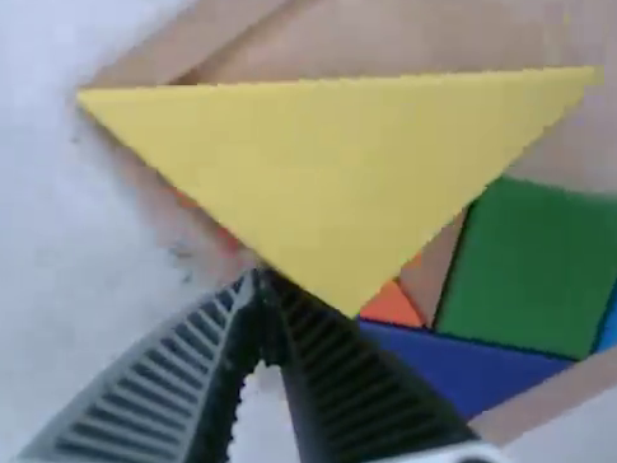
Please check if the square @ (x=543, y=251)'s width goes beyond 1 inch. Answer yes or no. yes
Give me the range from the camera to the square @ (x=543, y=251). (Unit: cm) 12.8 centimetres
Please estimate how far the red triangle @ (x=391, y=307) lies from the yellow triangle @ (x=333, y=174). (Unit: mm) 37 millimetres
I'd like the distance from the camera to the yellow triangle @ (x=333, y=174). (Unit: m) 0.118 metres
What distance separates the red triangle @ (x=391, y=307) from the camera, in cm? 13.4 centimetres
